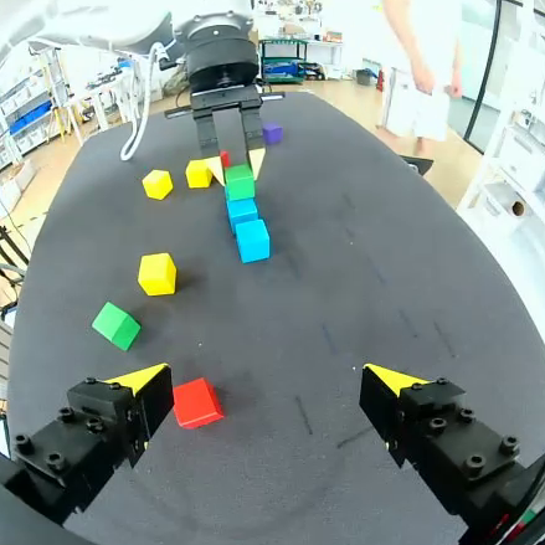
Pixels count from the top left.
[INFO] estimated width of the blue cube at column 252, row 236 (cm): 3.2
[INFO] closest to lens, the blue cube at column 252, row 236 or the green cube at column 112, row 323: green cube
